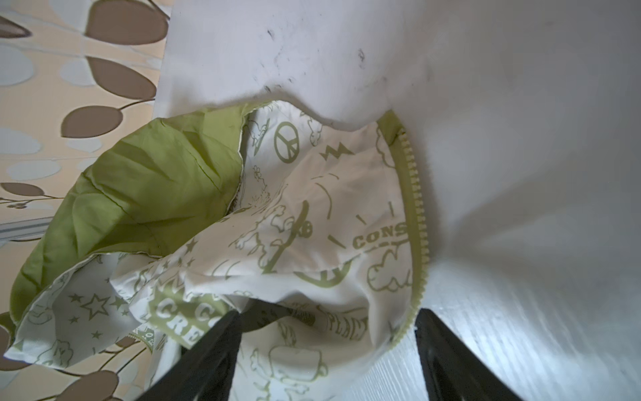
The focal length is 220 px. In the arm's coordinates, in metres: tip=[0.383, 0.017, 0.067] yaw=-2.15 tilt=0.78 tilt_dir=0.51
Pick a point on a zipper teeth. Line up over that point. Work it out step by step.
Zipper teeth: pixel (417, 297)
Where the gripper would land: (385, 274)
Gap right in the picture ~ 0.026 m
Gap up in the picture ~ 0.005 m, ignoring height (the point only appears below the landing spot because of the viewpoint)
Picture right, in the arm's axes = (cos(yaw), sin(yaw)) = (cos(-2.15), sin(-2.15)) = (-0.547, -0.837)
Picture up, in the arm's axes = (-sin(yaw), cos(yaw)) = (0.837, -0.547)
Move = gap right * picture right + gap up * picture up = 0.026 * (-0.547, -0.837) + 0.005 * (0.837, -0.547) = (-0.010, -0.024) m
New position = tip + move = (0.383, 0.017) + (-0.010, -0.024) = (0.373, -0.007) m
Length of the move = sqrt((-0.010)**2 + (-0.024)**2) = 0.026 m
Already lined up (within 0.02 m)? 0.026 >= 0.02, so no
